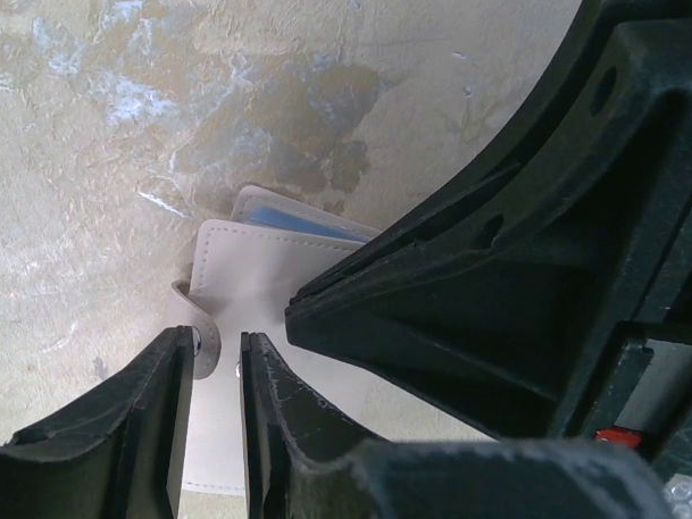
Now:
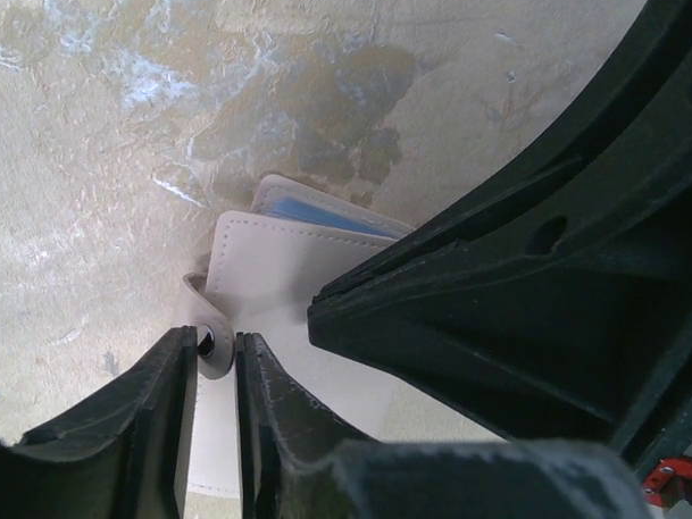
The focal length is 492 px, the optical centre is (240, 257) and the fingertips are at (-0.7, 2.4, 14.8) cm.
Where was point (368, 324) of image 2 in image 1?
[340, 321]
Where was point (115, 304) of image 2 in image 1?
[103, 311]
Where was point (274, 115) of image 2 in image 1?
[250, 130]
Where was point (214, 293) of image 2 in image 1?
[198, 297]
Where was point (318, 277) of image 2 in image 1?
[295, 280]
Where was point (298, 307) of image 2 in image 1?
[276, 308]
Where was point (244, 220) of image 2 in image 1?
[224, 228]
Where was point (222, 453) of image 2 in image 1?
[204, 450]
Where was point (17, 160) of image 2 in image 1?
[8, 176]
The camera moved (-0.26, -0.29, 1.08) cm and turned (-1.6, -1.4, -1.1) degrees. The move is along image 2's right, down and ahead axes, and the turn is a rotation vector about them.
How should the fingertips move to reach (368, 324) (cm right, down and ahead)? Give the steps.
In image 1: (340, 321)
Lens distortion: small
With the camera's turn undone = (340, 321) rotated by (1.6, 1.4, 1.1) degrees = (351, 309)
Shift in x = 351 - 368 = -17 px
Pixels from centre = 351 - 240 = 111 px
Depth = (focal length * move right - pixels from centre * move ahead) / shift = (492 * (-0.26) - 111 * 1.08) / (-17) = (-127.92 - 119.88) / (-17) = -247.8 / (-17) = 14.6 cm
Right of the camera = (x - centre x) * depth / focal length = (368 - 240) * 14.6 / 492 = 3.8 cm
Down from the camera = (y - centre y) * depth / focal length = (324 - 257) * 14.6 / 492 = 2.0 cm
From the fingertips = (right, down, depth) - fingertips = (3.8, 2.0, 14.6) - (-0.7, 2.4, 14.8) = (4.5, -0.4, -0.2) cm
Would the fingertips close on that exact spot? maybe
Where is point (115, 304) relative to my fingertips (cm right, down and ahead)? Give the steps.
In image 1: (103, 311)
Lens distortion: small
With the camera's turn undone = (103, 311) rotated by (1.6, 1.4, 1.1) degrees = (115, 294)
Shift in y = 294 - 304 = -10 px
Pixels from centre = 294 - 257 = 37 px
Depth = (focal length * move down - pixels from centre * move ahead) / shift = (492 * (-0.29) - 37 * 1.08) / (-10) = (-142.68 - 39.96) / (-10) = -182.64 / (-10) = 18.3 cm
Right of the camera = (x - centre x) * depth / focal length = (115 - 240) * 18.3 / 492 = -4.6 cm
Down from the camera = (y - centre y) * depth / focal length = (304 - 257) * 18.3 / 492 = 1.7 cm
From the fingertips = (right, down, depth) - fingertips = (-4.6, 1.7, 18.3) - (-0.7, 2.4, 14.8) = (-3.9, -0.7, 3.5) cm
Would the fingertips close on that exact spot? no
